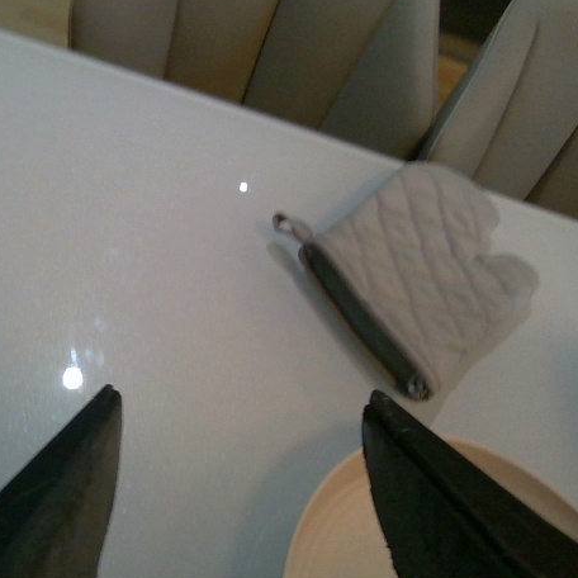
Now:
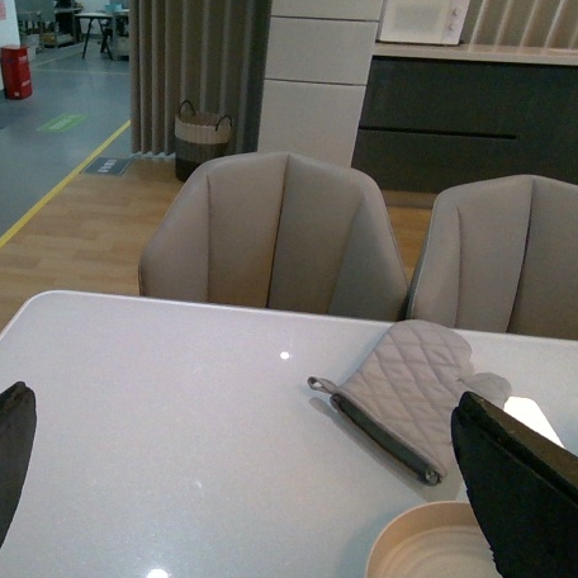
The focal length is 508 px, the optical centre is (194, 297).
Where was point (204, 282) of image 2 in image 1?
[163, 52]
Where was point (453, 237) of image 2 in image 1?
[518, 59]
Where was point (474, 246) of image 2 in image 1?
[540, 79]
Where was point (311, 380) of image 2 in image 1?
[278, 218]
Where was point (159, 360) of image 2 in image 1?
[64, 145]
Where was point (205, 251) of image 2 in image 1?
[172, 5]
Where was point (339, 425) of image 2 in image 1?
[301, 288]
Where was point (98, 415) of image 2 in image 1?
out of view
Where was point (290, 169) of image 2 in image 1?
out of view
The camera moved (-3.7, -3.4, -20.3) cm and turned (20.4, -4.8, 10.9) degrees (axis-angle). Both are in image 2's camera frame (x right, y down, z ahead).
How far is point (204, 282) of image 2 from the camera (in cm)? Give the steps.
Match in image 1: (163, 52)
Lens distortion: small
Without the rotation = (163, 52) rotated by (-20.4, 4.8, -10.9) degrees = (182, 254)
Parallax in y = 254 − 282 = -28 px
Pixels from centre = 254 − 297 = -43 px
Depth = (focal length × move down − pixels from centre × move ahead) / parallax = (508 × (-3.4) − (-43) × (-20.3)) / (-28) = (-1727.2 − 872.9) / (-28) = -2600.1 / (-28) = 92.9 cm
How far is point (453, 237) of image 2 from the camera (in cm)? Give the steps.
Match in image 1: (518, 59)
Lens distortion: small
Without the rotation = (518, 59) rotated by (-20.4, 4.8, -10.9) degrees = (507, 192)
Parallax in x = 507 − 453 = 54 px
Pixels from centre = 507 − 194 = 313 px
Depth = (focal length × move right − pixels from centre × move ahead) / parallax = (508 × (-3.7) − 313 × (-20.3)) / 54 = (-1879.6 − (-6353.9)) / 54 = 4474.3 / 54 = 82.9 cm
